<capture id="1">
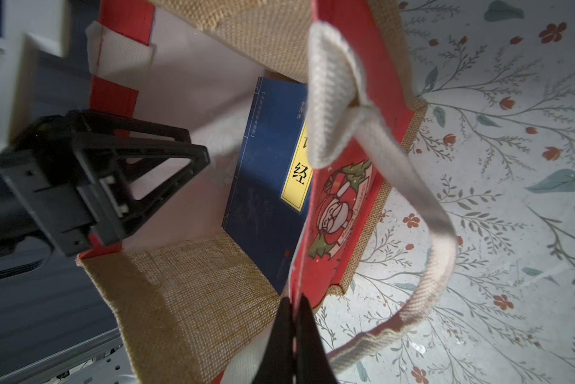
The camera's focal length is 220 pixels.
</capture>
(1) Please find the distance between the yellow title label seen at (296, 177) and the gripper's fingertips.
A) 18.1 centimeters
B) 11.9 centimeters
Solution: B
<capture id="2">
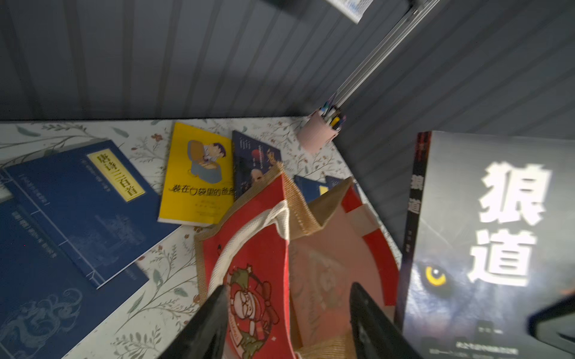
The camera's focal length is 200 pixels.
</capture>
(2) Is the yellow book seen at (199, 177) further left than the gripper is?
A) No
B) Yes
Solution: B
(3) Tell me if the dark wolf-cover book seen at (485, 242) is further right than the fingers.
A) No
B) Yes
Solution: B
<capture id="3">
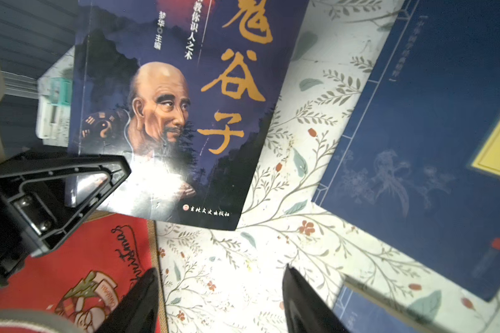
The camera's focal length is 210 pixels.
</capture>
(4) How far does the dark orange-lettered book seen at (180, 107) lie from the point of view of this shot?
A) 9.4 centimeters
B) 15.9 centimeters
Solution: B
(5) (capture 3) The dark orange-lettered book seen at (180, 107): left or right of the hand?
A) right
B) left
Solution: B
